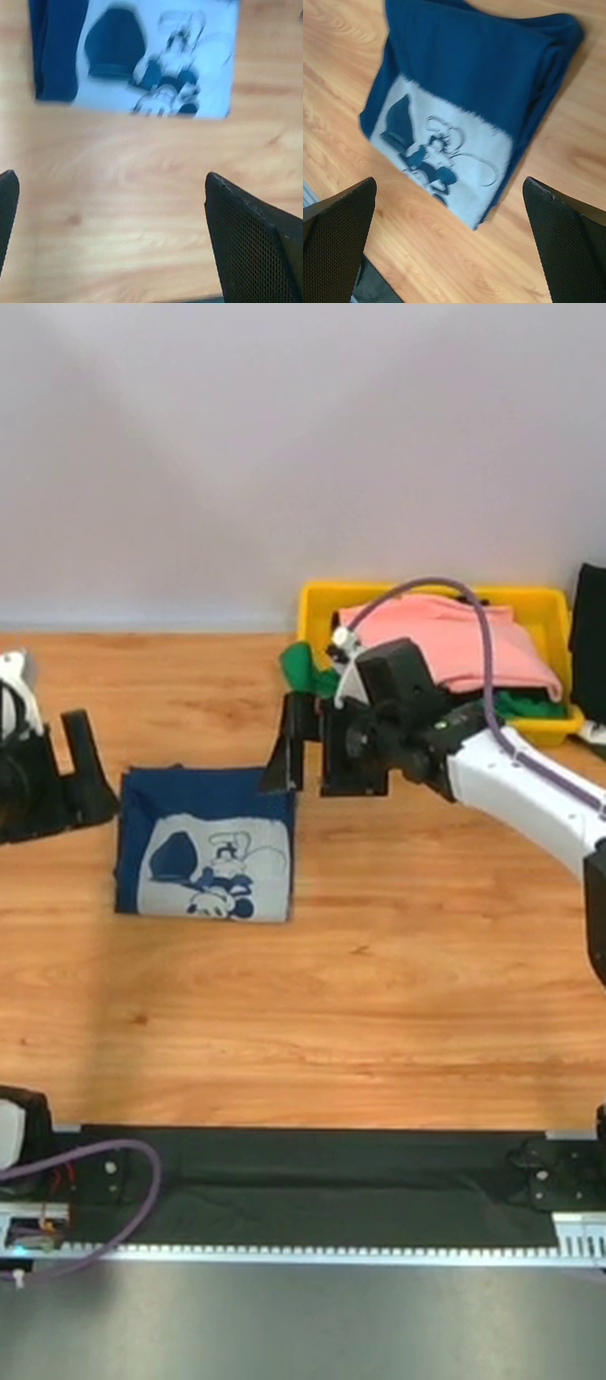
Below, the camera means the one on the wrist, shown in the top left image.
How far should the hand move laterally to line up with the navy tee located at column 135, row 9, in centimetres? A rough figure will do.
2 centimetres right.
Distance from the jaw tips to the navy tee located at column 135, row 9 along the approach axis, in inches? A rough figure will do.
About 9 inches.
